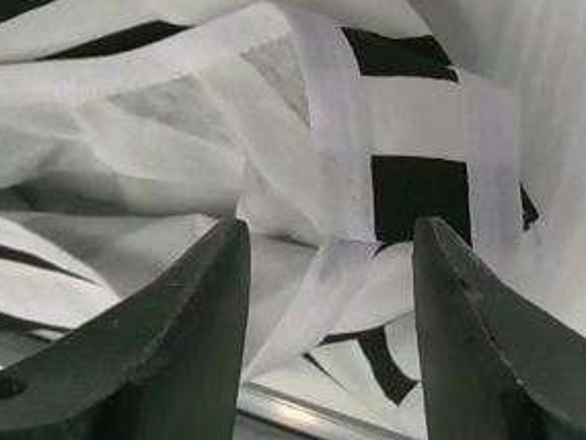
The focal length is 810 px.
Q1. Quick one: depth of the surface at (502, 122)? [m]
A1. 0.174 metres

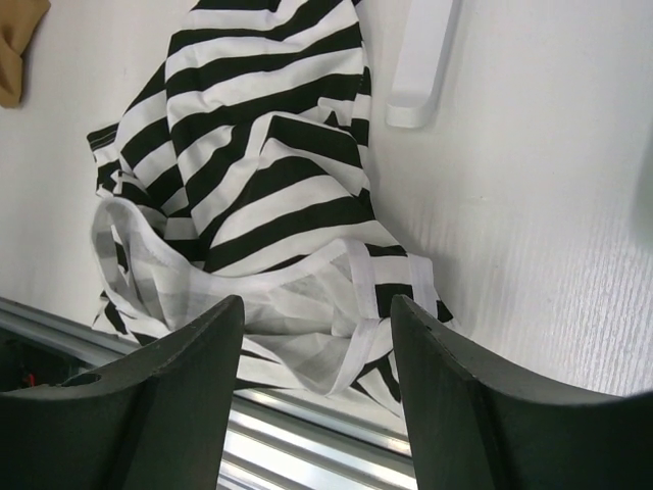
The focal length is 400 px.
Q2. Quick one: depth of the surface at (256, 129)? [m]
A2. 0.302 metres

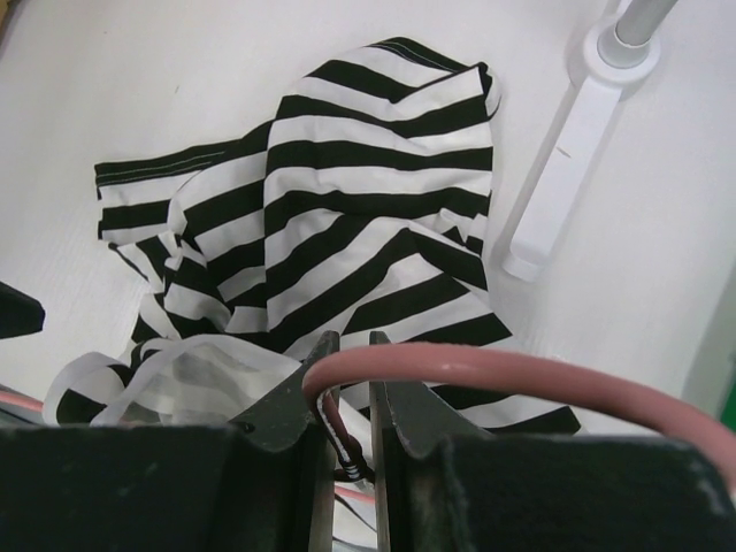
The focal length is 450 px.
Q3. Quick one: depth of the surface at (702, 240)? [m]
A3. 0.332 metres

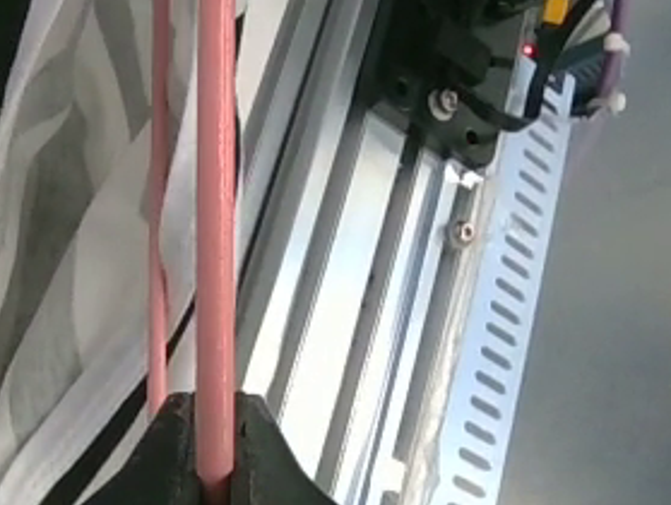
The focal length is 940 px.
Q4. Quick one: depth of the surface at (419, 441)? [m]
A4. 0.364 metres

